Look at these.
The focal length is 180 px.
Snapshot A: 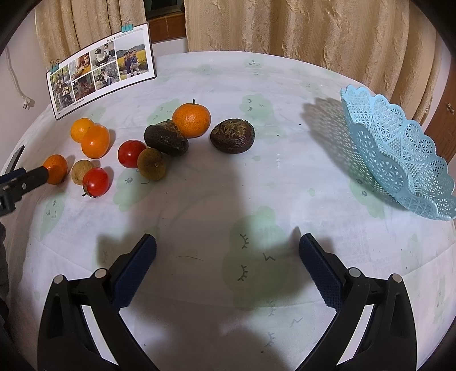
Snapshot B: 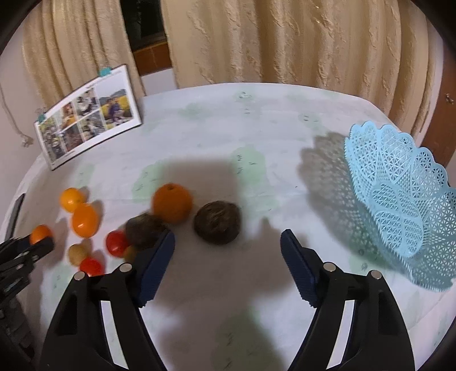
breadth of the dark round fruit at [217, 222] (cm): 4.1
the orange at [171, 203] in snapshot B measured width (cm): 3.8
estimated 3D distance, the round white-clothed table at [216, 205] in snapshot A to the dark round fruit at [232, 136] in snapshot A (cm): 6.3
